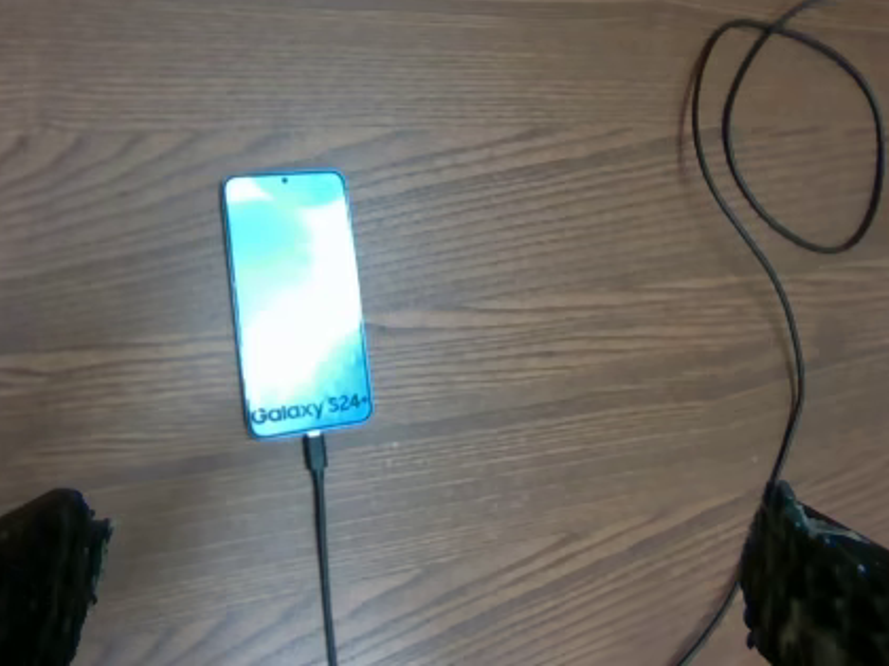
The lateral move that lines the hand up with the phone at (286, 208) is 88 mm to the left.
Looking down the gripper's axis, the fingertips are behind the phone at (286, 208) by 323 mm.
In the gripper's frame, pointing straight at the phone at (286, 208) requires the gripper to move down.
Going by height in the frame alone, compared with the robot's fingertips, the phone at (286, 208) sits higher.
